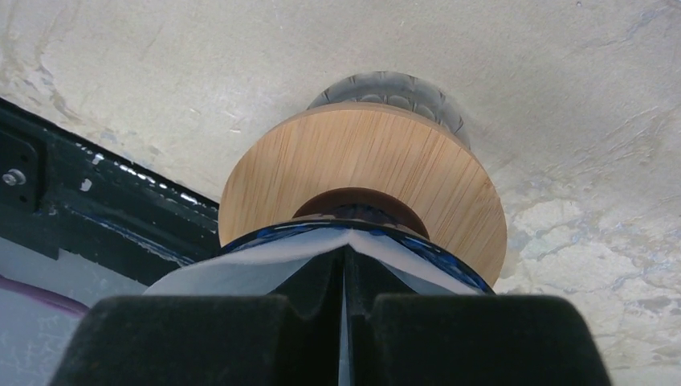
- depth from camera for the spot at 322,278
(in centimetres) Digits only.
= 8.4
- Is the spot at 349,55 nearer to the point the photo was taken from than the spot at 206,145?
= yes
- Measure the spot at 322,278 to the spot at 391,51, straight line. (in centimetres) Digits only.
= 16.6
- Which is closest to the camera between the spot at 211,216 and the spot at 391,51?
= spot at 391,51
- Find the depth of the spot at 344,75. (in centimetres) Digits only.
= 21.7
